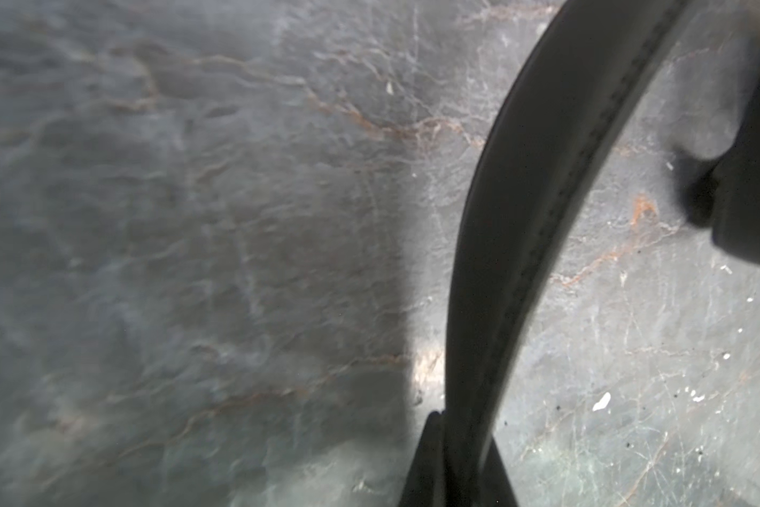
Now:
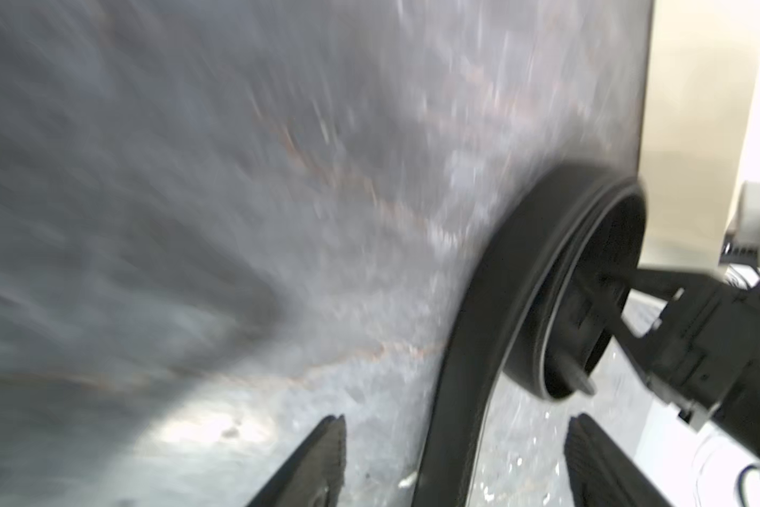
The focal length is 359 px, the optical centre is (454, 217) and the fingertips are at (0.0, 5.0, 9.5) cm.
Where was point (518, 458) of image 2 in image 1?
[723, 353]
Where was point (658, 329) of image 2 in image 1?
out of view
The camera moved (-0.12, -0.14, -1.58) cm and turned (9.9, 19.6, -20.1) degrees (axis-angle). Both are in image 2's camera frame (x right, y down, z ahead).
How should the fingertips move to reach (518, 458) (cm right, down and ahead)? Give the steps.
Same point in image 1: (723, 353)
Lens distortion: small
With the camera's turn undone = (723, 353) rotated by (-9.9, -19.6, 20.1) degrees = (518, 463)
Parallax in y = 463 - 458 = 5 px, too small to triangulate
Depth by eye ~ 26.4 cm
Right of the camera ~ 4.7 cm
Down from the camera ~ 16.6 cm
From the fingertips = (right, down, depth) - fingertips = (4.7, 16.6, 26.4) - (0.0, 5.0, 9.5) = (4.7, 11.6, 16.9) cm
Between the fingers? no
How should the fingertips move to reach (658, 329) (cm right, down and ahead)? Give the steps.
Same point in image 1: out of view, so can't triangulate
Depth by eye ~ 19.8 cm
Right of the camera ~ 11.3 cm
Down from the camera ~ 5.8 cm
From the fingertips = (right, down, depth) - fingertips = (11.3, 5.8, 19.8) - (0.0, 5.0, 9.5) = (11.3, 0.8, 10.3) cm
Between the fingers? no
